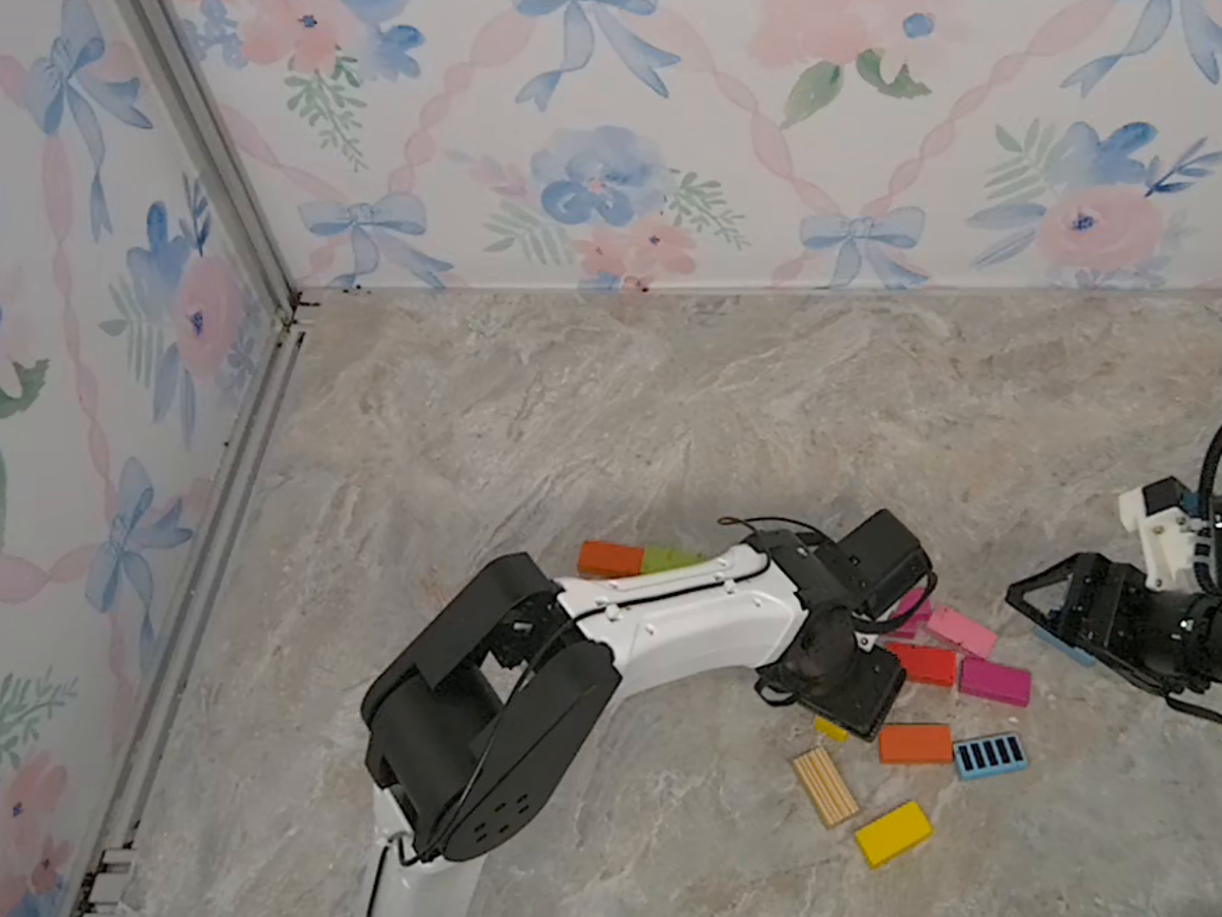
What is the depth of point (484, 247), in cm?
122.6
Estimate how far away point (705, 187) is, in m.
1.167
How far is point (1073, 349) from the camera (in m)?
1.189
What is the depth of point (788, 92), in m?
1.072
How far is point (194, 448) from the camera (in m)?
1.087
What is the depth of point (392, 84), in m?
1.055
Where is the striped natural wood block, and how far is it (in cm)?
(829, 793), 86.1 cm
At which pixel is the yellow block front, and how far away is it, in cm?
(908, 826), 85.2 cm
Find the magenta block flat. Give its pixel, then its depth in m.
(981, 676), 0.935 m
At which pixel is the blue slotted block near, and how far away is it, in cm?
(1002, 754), 88.2 cm
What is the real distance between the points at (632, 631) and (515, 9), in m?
0.691
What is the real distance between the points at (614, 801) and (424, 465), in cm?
40.9
